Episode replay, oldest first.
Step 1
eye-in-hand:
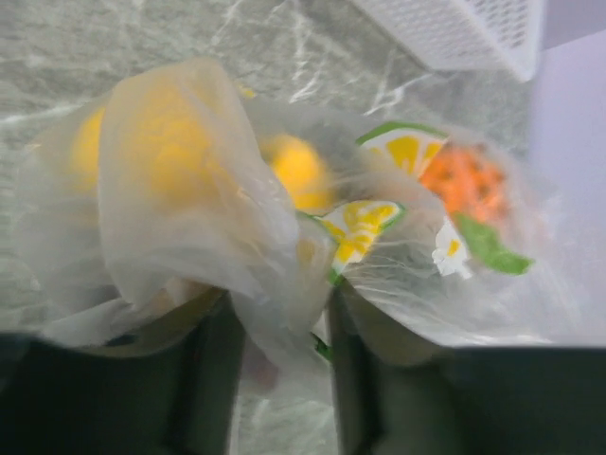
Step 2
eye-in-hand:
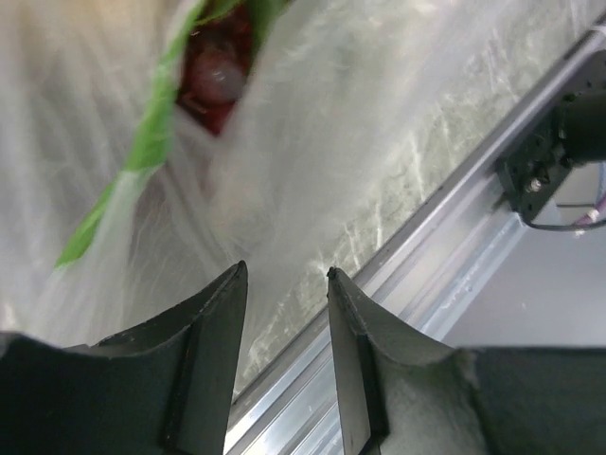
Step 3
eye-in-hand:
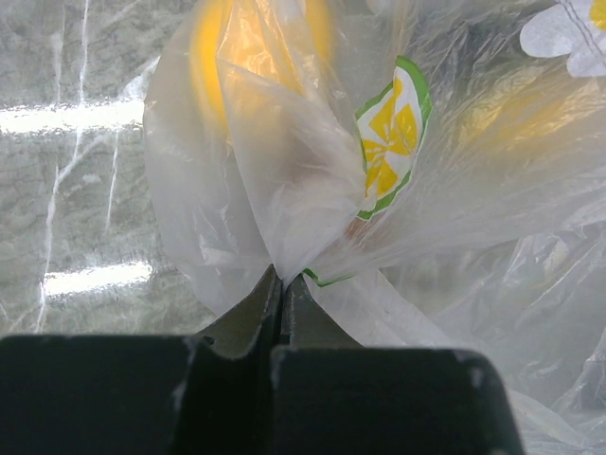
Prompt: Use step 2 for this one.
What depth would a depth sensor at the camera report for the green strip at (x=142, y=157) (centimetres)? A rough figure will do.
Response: 17 centimetres

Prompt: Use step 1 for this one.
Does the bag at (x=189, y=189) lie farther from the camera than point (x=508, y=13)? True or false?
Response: false

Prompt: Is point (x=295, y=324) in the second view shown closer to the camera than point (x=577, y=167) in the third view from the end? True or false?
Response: true

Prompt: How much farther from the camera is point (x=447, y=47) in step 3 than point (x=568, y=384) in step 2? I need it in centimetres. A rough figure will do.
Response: 22 centimetres

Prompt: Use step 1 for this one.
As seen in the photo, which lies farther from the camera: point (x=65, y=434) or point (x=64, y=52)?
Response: point (x=64, y=52)

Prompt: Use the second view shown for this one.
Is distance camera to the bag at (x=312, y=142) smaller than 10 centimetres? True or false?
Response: false

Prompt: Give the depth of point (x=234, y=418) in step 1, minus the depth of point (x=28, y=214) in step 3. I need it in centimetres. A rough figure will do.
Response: 7 centimetres

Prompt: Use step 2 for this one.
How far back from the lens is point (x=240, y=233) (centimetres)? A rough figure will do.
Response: 20 centimetres

